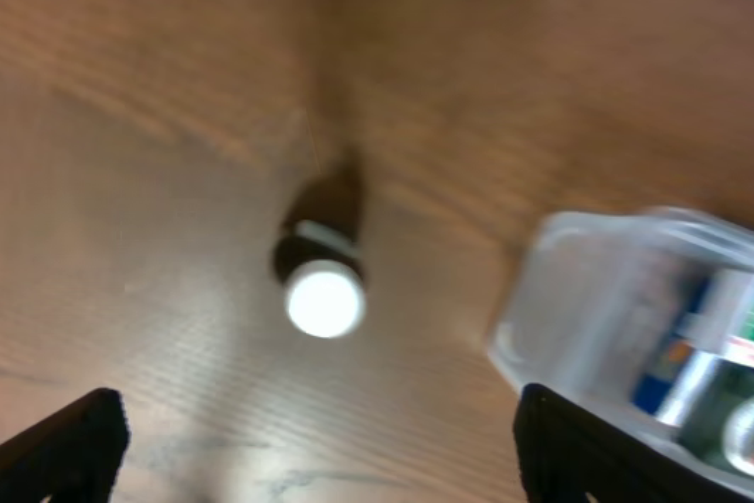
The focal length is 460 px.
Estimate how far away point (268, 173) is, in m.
0.290
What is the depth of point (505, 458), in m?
0.336
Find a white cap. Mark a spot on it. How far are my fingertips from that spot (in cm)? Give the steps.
Where the fingertips would meet: at (304, 412), depth ≈ 9.5 cm
White cap: at (323, 299), depth ≈ 19.3 cm
Ahead = object depth - fingertip depth = 19.3 - 9.5 = 9.8 cm
Right of the fingertips ≈ 0.7 cm
Down from the fingertips ≈ -1.3 cm
Straight-line distance = √(ahead² + right² + down²) = √(9.8² + 0.7² + (-1.3)²) = 9.9 cm
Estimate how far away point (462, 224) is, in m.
0.301
